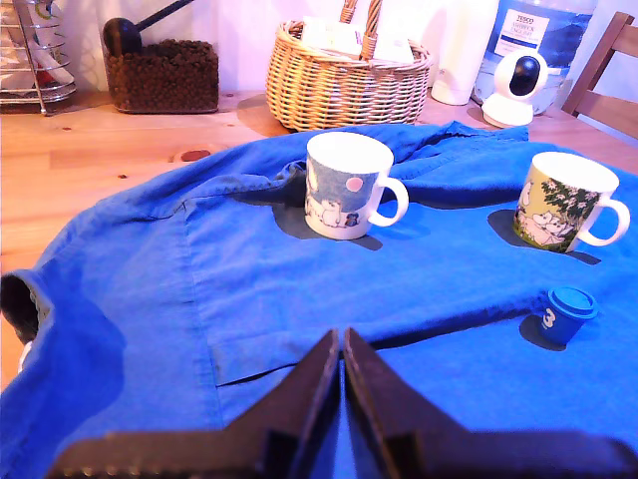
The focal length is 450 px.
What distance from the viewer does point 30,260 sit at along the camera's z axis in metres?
0.37

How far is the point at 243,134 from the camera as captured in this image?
611 mm

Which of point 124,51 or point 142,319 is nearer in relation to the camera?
point 142,319

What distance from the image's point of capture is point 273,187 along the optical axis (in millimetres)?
453

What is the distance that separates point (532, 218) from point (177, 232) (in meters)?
0.36

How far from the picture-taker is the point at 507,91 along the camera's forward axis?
72.6 cm

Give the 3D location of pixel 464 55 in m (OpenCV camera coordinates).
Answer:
(0.243, -0.322, 0.774)

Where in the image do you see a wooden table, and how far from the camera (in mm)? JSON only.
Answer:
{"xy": [90, 149], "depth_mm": 526}

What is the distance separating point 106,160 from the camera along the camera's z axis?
51.2cm

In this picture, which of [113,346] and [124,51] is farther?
[124,51]

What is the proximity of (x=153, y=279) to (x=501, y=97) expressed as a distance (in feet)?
2.06

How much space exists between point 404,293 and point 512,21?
2.017 ft

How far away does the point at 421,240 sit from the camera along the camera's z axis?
0.46 m

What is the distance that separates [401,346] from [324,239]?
0.14 metres

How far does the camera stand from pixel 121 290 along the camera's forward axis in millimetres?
353

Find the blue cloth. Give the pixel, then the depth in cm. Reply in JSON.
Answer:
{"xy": [249, 278], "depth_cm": 38.2}

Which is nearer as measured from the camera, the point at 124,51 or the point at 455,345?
the point at 455,345

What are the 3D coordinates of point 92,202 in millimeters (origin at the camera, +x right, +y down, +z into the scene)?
(-226, -41, 445)

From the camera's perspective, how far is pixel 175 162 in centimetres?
52.6
